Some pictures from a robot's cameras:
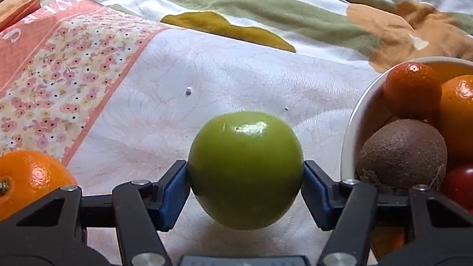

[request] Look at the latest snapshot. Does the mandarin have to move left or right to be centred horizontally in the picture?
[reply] Left.
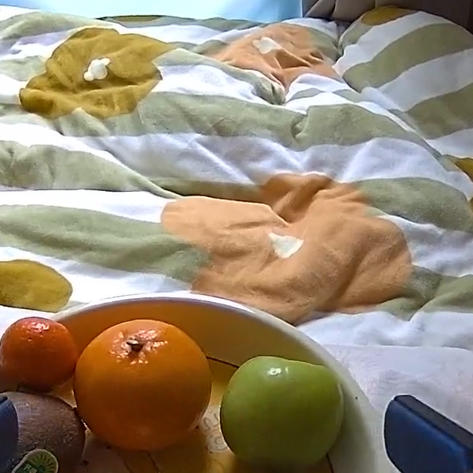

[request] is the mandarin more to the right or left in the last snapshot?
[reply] Left.
